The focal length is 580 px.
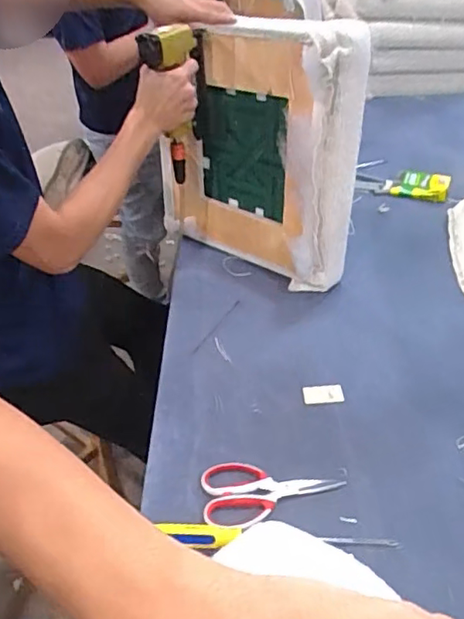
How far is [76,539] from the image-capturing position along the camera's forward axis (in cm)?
23.1

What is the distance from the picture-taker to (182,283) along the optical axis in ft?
3.914

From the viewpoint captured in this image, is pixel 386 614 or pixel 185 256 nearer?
pixel 386 614

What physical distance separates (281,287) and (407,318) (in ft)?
0.860

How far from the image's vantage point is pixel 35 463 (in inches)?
10.42

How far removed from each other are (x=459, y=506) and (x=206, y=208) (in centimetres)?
77.6

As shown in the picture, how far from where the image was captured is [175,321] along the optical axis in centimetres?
112.7

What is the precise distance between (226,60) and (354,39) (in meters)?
0.243

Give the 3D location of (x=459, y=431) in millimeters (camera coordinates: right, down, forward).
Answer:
(341, 183, 846)

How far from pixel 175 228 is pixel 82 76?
47.7 centimetres

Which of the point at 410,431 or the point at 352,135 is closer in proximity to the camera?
the point at 410,431

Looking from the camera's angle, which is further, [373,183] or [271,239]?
[373,183]

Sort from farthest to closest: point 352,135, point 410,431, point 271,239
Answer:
point 271,239 > point 352,135 > point 410,431

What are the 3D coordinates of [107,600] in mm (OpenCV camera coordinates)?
(-46, 107, 211)

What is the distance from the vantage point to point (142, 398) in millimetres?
1173

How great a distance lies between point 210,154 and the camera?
1174mm

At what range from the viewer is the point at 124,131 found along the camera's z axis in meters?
0.953

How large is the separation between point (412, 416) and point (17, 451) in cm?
71.6

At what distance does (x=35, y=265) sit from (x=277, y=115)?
0.484 metres

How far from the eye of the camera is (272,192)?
3.718ft

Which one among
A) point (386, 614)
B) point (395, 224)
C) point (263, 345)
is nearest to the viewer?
point (386, 614)

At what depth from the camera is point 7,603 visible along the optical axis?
1438 millimetres

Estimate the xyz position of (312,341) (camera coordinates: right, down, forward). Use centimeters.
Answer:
(14.5, 5.9, 103.0)
